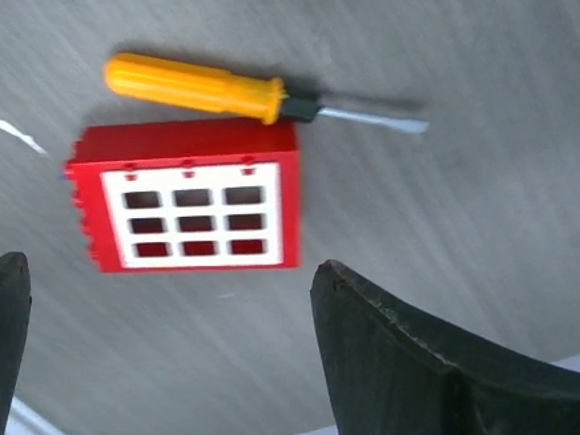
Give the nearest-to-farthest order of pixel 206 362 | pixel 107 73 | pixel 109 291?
pixel 107 73, pixel 109 291, pixel 206 362

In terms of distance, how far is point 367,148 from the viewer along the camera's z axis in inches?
10.68

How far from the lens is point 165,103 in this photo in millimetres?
237

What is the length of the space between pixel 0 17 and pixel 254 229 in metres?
0.14

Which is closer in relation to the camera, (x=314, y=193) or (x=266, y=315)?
(x=314, y=193)

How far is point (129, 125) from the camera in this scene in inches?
10.01

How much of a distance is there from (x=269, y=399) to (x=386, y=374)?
0.30 meters

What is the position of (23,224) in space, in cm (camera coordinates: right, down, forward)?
(-14.3, 0.4, 28.9)

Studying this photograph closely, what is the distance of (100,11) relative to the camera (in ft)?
0.73

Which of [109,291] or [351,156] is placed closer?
[351,156]

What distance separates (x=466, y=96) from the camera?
0.26 metres

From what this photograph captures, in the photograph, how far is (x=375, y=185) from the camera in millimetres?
284

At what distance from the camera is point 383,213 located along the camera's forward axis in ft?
0.97

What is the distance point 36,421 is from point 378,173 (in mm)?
308

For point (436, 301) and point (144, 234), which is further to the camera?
point (436, 301)

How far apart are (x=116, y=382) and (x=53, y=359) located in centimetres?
4.5

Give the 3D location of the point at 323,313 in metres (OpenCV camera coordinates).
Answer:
(0.007, 0.023, 0.141)

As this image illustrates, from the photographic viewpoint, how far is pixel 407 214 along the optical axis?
296mm

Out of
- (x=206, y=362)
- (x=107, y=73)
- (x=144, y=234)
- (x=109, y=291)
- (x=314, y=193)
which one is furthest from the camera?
(x=206, y=362)

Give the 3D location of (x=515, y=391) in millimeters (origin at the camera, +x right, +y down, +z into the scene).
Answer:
(24, 19, 69)

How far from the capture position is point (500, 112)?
0.26m

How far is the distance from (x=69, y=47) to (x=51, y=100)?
0.03m

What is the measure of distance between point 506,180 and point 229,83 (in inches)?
5.43
